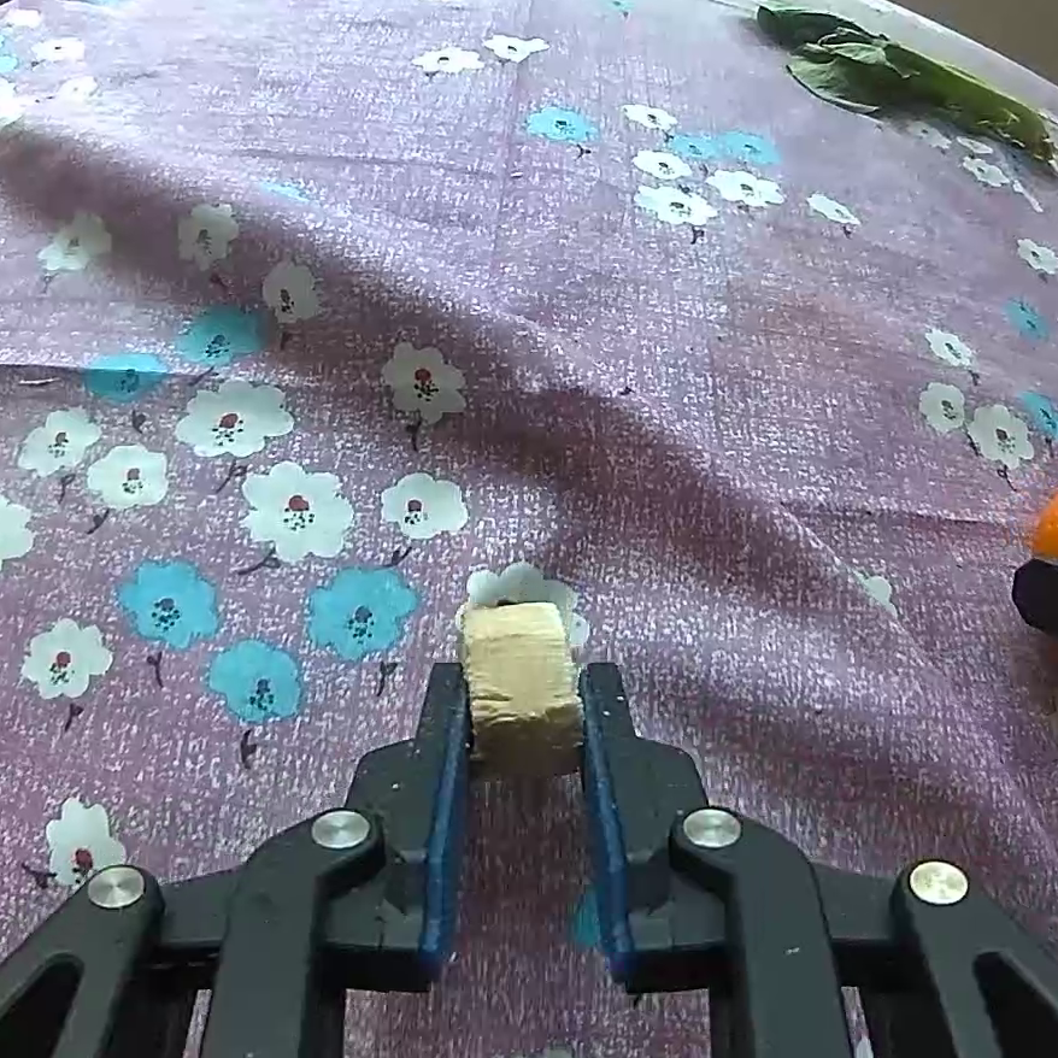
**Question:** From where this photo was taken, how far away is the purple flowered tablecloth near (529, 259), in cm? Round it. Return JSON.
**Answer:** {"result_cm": 20}

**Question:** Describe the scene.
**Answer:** A dark two-fingered gripper with blue inner pads holds a small pale yellow block above a purple cloth printed with white and blue flowers. Something green and leafy lies near the top right corner, and part of an orange and dark object shows at the right edge.

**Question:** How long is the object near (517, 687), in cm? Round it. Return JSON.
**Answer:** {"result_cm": 3}

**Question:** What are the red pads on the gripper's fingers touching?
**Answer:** The pads are blue, not red, and they are touching a pale yellow block.

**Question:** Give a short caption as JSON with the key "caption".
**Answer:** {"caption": "A gripper holding a pale yellow block over a floral cloth"}

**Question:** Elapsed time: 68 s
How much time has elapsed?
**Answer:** 68 seconds

